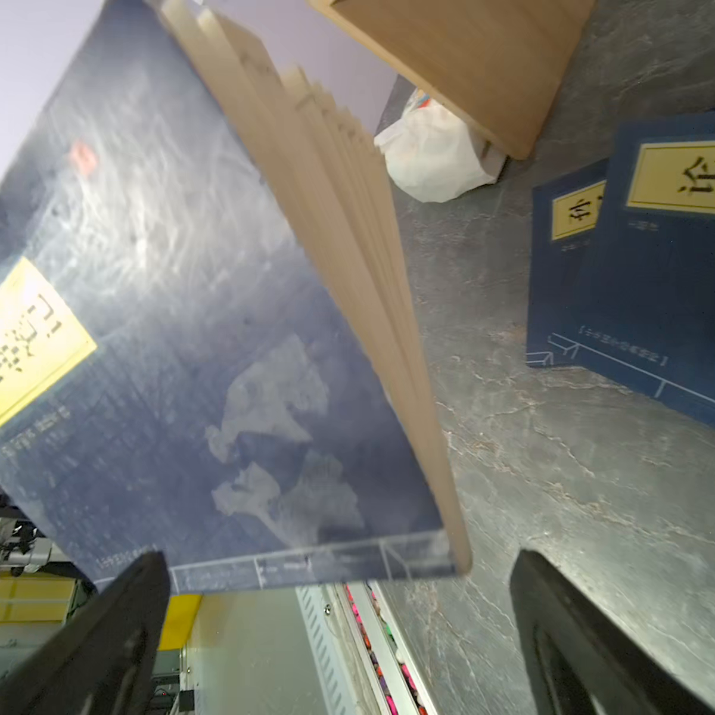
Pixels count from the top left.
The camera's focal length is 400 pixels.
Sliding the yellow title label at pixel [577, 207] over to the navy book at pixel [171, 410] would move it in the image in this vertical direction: down.
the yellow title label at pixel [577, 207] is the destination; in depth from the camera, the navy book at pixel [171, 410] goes farther
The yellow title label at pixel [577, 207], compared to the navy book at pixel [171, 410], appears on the right side in the image.
